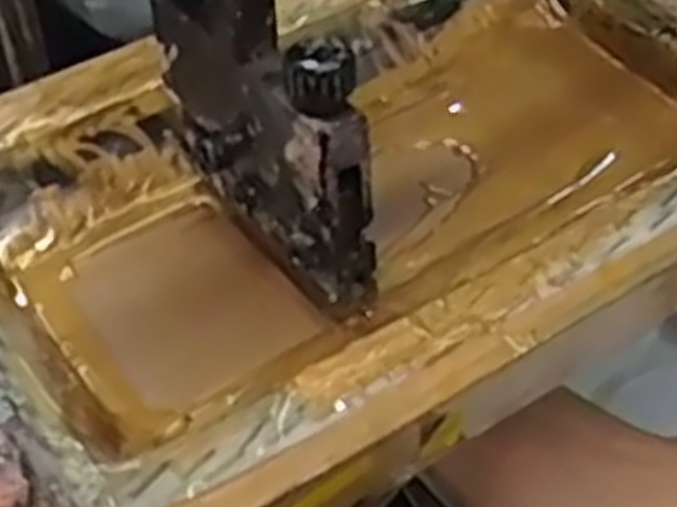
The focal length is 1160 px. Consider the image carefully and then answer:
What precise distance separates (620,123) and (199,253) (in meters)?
0.135

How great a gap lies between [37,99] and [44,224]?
38mm

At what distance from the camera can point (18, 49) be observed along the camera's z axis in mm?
445

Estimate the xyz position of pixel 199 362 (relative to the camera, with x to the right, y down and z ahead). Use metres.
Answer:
(-0.034, 0.027, 0.290)

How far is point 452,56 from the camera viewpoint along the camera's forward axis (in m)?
0.369

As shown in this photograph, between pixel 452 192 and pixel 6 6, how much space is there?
204 mm

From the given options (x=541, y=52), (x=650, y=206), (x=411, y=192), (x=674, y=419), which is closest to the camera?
(x=650, y=206)

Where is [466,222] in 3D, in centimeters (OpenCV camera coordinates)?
(3.6, -0.9, 32.2)

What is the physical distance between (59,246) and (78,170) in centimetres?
2.2

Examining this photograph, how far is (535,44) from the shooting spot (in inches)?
14.87

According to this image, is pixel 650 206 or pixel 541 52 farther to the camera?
pixel 541 52

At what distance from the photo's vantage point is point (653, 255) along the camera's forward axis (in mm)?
278

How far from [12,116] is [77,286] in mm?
56

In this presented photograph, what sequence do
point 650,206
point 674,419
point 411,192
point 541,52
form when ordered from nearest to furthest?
point 650,206 → point 411,192 → point 541,52 → point 674,419

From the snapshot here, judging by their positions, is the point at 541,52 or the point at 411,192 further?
the point at 541,52

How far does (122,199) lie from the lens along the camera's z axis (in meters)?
0.328

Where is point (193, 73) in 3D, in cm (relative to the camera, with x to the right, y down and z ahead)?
(-3.7, -4.6, 29.4)

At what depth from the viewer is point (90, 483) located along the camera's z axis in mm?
237

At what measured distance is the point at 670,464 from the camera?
369 mm

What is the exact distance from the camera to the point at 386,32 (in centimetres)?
36.6

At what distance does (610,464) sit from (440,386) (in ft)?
0.445

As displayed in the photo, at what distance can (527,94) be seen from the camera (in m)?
0.364
